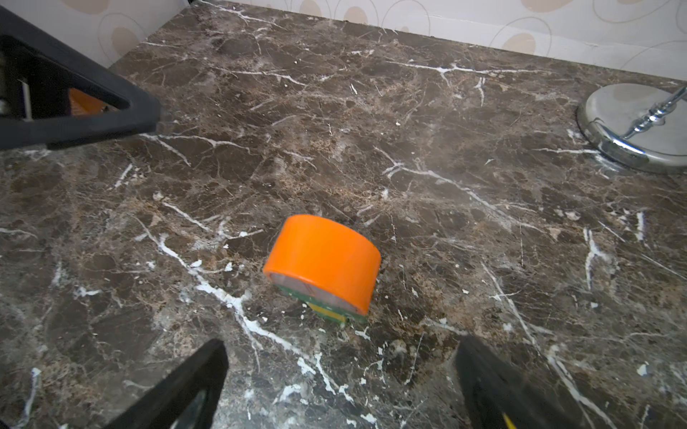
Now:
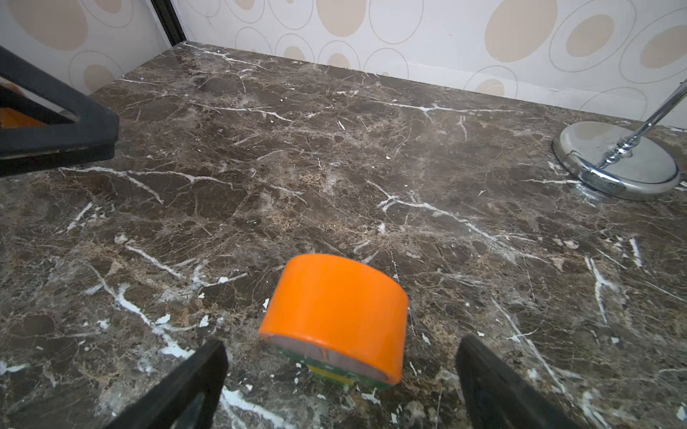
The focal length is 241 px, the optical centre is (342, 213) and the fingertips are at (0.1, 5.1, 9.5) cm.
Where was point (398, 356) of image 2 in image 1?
[367, 295]
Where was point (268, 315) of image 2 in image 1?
[269, 258]
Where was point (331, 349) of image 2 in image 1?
[314, 285]
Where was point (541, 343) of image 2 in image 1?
[521, 303]
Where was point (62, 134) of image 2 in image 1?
[121, 118]
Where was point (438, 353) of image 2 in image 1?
[424, 304]
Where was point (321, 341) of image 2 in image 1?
[307, 279]
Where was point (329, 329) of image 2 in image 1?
[312, 275]
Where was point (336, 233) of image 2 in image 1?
[342, 197]
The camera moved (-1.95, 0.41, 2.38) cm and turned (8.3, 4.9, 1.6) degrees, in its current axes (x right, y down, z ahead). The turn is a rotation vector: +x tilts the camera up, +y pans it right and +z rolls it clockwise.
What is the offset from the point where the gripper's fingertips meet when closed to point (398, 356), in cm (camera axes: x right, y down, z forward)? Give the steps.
Same point in image 1: (367, 295)
Lens distortion: small
Corrected for the turn = (367, 295) rotated by (-8.3, -4.9, -1.6) degrees = (350, 335)
Parallax in x = 350 − 398 = -48 px
Pixels from centre = 350 − 342 = 8 px
Depth = (focal length × move right − pixels from centre × move ahead) / parallax = (241 × (-1.95) − 8 × 2.38) / (-48) = (-469.95 − 19.04) / (-48) = -488.99 / (-48) = 10.2 cm
Right of the camera ≈ 2.4 cm
Down from the camera ≈ 5.7 cm
From the fingertips = (right, down, depth) − fingertips = (2.4, 5.7, 10.2) − (0.1, 5.1, 9.5) = (2.3, 0.6, 0.7) cm
Between the fingers? maybe
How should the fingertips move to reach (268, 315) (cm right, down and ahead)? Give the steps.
Same point in image 1: (269, 258)
Lens distortion: small
Corrected for the turn = (269, 258) rotated by (-8.3, -4.9, -1.6) degrees = (244, 300)
Parallax in x = 244 − 268 = -24 px
Pixels from centre = 244 − 342 = -98 px
Depth = (focal length × move right − pixels from centre × move ahead) / parallax = (241 × (-1.95) − (-98) × 2.38) / (-24) = (-469.95 − (-233.24)) / (-24) = -236.71 / (-24) = 9.9 cm
Right of the camera ≈ -3.1 cm
Down from the camera ≈ 3.9 cm
From the fingertips = (right, down, depth) − fingertips = (-3.1, 3.9, 9.9) − (0.1, 5.1, 9.5) = (-3.2, -1.2, 0.4) cm
Between the fingers? maybe
